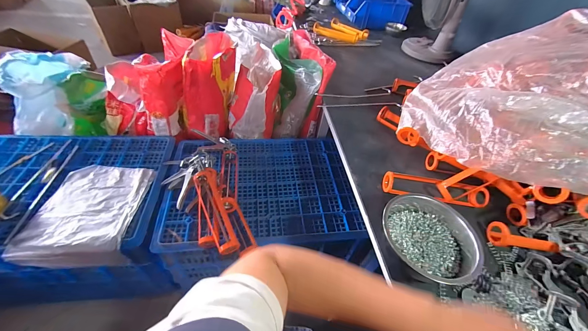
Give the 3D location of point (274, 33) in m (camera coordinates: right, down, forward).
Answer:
(-0.090, -0.602, 1.131)

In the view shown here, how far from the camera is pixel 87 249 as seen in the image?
660 millimetres

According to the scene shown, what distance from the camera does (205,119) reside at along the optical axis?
3.246 ft

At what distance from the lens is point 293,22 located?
1.46 meters

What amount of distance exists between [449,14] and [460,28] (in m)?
0.44

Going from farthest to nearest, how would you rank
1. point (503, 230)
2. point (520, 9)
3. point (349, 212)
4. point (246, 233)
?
1. point (520, 9)
2. point (349, 212)
3. point (246, 233)
4. point (503, 230)

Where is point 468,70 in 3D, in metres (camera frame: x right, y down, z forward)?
(0.460, -0.251, 0.656)

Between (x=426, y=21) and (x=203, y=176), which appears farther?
(x=426, y=21)

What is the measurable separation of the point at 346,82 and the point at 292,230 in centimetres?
89.1

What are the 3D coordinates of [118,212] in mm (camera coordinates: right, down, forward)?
(-507, 136, 717)

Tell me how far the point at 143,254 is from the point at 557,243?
102.6 centimetres

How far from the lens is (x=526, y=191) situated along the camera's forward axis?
564 mm

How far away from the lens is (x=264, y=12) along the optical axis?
8.182ft

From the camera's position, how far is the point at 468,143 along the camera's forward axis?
1.818 ft

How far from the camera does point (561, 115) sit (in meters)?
0.51

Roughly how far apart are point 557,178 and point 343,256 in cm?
56.8

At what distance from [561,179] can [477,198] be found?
165 mm

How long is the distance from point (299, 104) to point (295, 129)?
11.1 centimetres

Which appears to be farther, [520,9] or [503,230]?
[520,9]

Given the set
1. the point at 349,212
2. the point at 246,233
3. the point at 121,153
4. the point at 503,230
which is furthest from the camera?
the point at 121,153

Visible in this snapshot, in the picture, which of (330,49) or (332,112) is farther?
(330,49)

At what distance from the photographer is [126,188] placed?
77.9 centimetres

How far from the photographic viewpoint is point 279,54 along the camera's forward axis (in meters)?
1.03
